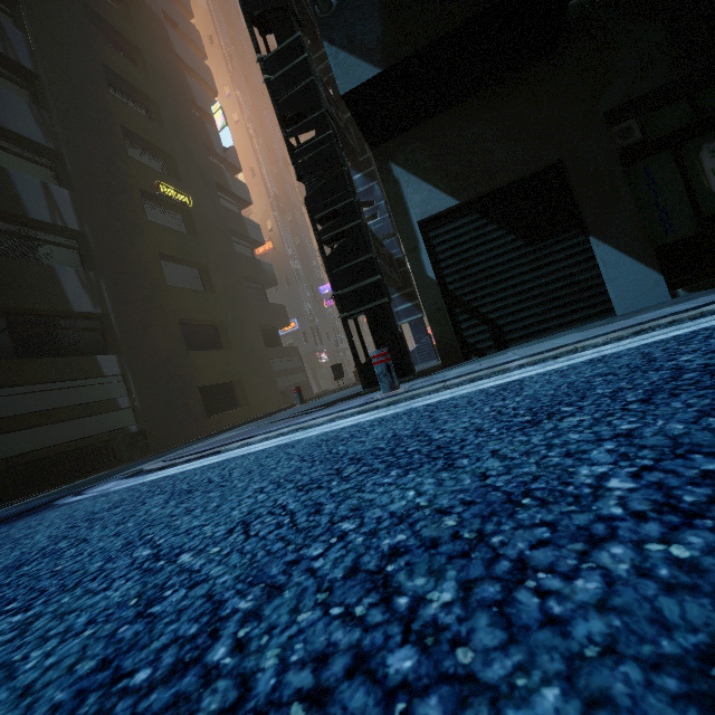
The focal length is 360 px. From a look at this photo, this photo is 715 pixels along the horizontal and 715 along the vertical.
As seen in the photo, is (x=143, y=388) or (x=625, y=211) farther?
(x=143, y=388)

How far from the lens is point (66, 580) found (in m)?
1.31

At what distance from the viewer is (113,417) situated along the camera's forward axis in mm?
11469

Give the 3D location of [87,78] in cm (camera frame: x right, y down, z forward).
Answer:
(-1117, -1154, 1480)

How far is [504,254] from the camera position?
5777 millimetres

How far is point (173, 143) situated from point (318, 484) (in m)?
23.0

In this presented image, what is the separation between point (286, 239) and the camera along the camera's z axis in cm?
3762

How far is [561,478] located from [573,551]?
0.30 m

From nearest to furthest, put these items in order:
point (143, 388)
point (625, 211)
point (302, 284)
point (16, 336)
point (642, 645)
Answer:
point (642, 645)
point (625, 211)
point (16, 336)
point (143, 388)
point (302, 284)

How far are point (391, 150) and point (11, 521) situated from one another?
24.4 feet

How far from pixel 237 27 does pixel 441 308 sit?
189 ft

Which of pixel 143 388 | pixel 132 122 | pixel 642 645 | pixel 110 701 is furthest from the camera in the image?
pixel 132 122

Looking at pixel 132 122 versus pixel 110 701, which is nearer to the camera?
pixel 110 701

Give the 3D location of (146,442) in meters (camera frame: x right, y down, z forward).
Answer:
(-7.11, 2.89, 12.08)

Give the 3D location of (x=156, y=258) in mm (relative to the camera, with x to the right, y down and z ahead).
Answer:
(-8541, -4211, 15227)

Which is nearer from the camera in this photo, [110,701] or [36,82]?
[110,701]

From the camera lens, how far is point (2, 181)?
10.6 metres

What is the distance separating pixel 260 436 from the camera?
459 cm

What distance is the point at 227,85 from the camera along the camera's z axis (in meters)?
37.3

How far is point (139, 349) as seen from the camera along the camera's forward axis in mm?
13047

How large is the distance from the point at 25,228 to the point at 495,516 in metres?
15.6

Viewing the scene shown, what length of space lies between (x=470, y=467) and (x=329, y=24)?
615cm

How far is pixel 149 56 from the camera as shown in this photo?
1923 centimetres
